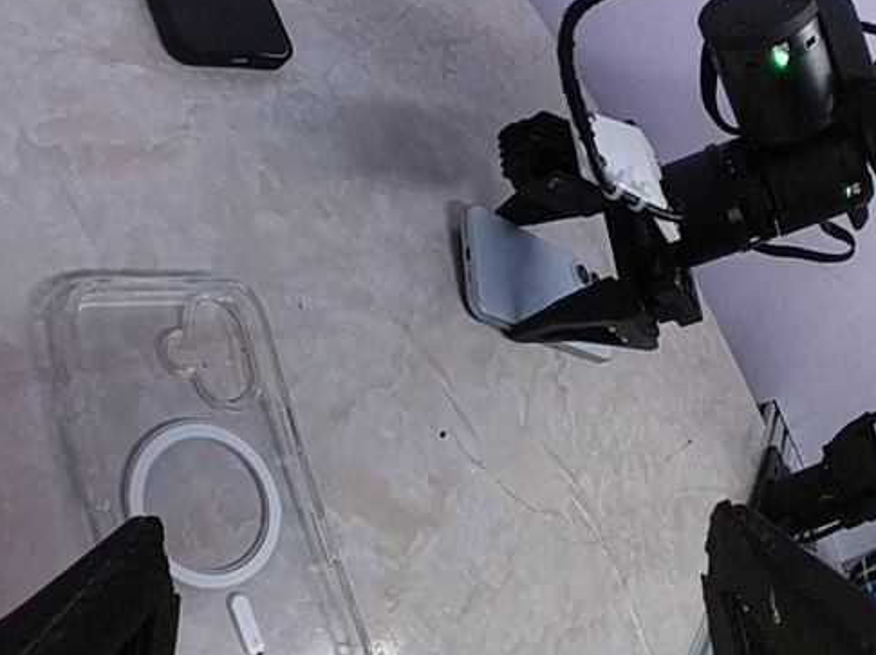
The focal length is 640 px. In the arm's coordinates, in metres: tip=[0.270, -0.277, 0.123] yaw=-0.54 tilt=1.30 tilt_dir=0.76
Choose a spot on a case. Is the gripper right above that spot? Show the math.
Case: at (158, 356)
Going straight down, the gripper lands at: (166, 603)
Offset right in the image ≈ -0.020 m
Offset up in the image ≈ 0.079 m
Image right, in the arm's axes = (cos(yaw), sin(yaw)) = (cos(-0.54), sin(-0.54)) = (0.858, -0.514)
Image up, in the arm's axes = (-sin(yaw), cos(yaw)) = (0.514, 0.858)
Move = offset right · image right + offset up · image up = -0.020 · (0.858, -0.514) + 0.079 · (0.514, 0.858) = (0.023, 0.078) m
Goal = tip + move = (0.270, -0.277) + (0.023, 0.078) = (0.293, -0.199) m
Distance to move = √(0.023² + 0.078²) = 0.081 m
Lined up (within 0.02 m)? 0.081 ≥ 0.02, so no
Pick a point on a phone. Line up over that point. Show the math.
Phone: at (217, 20)
Going straight down, the gripper lands at: (166, 603)
Offset right in the image ≈ -0.049 m (measured in the arm's xy plane; from this camera angle, the point appears right of the landing spot)
Offset up in the image ≈ 0.247 m
Image right, in the arm's axes = (cos(yaw), sin(yaw)) = (cos(-0.54), sin(-0.54)) = (0.858, -0.514)
Image up, in the arm's axes = (-sin(yaw), cos(yaw)) = (0.514, 0.858)
Move = offset right · image right + offset up · image up = -0.049 · (0.858, -0.514) + 0.247 · (0.514, 0.858) = (0.085, 0.237) m
Goal = tip + move = (0.270, -0.277) + (0.085, 0.237) = (0.355, -0.040) m
Distance to move = √(0.085² + 0.237²) = 0.252 m
Lined up to begin with (within 0.02 m)? 0.252 ≥ 0.02, so no
